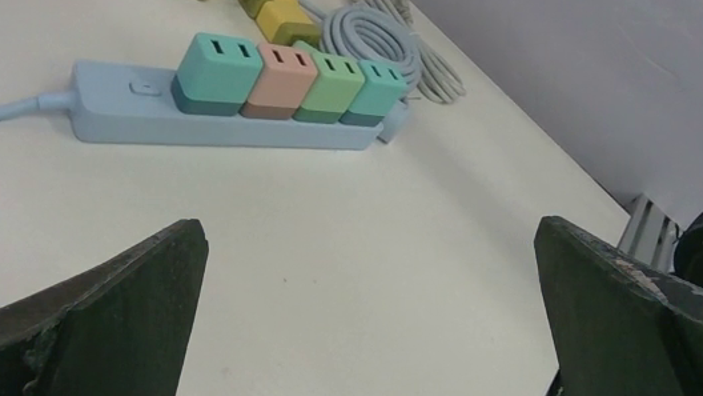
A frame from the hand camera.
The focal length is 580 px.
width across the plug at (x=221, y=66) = 4.3 cm
